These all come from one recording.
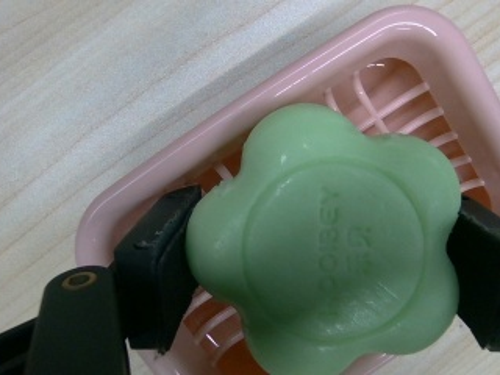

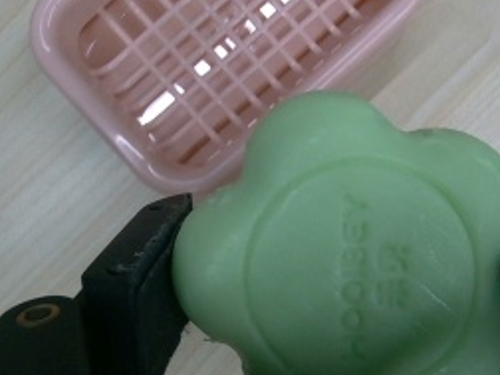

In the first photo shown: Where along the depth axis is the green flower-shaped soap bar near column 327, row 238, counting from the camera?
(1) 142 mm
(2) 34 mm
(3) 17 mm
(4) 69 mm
4
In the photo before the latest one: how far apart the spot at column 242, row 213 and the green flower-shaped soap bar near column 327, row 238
18 mm
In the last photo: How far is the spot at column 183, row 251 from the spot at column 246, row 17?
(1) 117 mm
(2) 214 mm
1
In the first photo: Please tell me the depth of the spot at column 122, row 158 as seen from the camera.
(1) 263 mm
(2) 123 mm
2
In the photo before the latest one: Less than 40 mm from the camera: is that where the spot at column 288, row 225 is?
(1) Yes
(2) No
2
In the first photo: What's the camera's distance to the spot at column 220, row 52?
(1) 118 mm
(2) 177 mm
1
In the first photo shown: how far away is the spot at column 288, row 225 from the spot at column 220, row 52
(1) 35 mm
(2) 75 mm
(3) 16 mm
2
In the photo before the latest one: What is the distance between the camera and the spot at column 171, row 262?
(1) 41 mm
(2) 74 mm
2
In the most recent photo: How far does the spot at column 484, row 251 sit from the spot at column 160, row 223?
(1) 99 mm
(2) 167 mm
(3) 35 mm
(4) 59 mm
4
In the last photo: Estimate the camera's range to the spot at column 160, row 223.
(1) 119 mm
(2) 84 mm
2
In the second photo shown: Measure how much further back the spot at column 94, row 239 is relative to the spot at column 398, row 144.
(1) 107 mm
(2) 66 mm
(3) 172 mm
1
